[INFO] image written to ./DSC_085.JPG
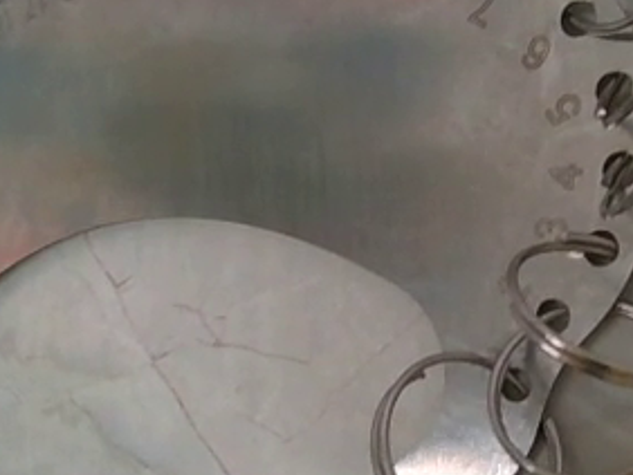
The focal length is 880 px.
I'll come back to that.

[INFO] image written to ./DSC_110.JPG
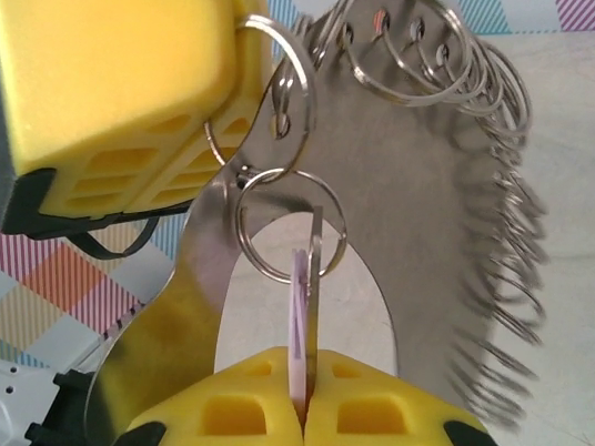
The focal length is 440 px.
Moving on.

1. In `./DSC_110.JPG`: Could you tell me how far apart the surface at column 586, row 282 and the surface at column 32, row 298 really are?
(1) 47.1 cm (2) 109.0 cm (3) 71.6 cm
3
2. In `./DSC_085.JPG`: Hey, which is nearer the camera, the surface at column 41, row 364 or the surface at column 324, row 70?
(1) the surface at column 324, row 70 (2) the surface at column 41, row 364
1
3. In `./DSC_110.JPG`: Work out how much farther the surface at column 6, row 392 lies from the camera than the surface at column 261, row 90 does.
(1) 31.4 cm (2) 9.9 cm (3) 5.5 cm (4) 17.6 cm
1
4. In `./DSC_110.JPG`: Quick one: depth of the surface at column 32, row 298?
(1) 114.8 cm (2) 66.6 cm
2
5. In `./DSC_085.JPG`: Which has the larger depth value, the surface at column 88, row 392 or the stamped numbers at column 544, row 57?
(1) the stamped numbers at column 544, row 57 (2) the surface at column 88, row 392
2
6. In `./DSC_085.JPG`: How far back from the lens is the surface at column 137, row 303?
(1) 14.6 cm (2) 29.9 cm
1
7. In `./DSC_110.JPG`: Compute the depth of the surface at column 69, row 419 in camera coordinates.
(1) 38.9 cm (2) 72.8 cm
1
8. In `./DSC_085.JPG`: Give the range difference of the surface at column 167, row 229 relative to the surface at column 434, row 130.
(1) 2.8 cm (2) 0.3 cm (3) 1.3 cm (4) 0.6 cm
1
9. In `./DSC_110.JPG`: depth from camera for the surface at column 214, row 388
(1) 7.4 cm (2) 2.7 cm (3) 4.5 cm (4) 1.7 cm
1
